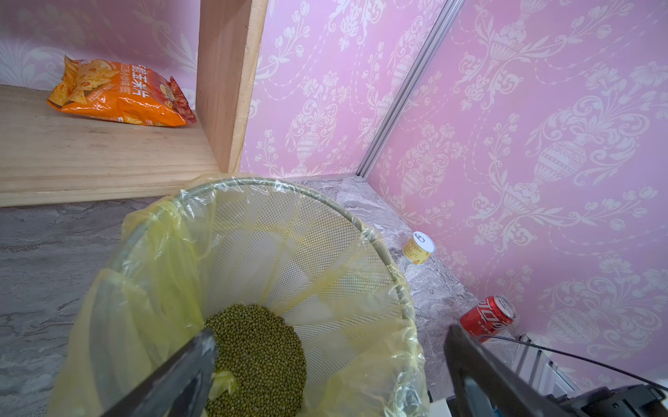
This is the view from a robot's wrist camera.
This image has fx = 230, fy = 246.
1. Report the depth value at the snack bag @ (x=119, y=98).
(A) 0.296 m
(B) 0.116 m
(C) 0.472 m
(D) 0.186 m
A
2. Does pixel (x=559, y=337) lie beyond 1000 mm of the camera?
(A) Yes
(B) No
B
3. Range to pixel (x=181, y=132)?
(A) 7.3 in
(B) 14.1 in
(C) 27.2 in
B
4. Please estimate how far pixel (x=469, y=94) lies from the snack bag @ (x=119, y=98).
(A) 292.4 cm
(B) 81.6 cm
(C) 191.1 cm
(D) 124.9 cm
B
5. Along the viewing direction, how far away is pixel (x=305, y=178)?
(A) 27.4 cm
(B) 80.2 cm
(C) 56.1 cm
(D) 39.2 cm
B
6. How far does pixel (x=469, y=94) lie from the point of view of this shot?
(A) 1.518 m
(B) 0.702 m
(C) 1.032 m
B
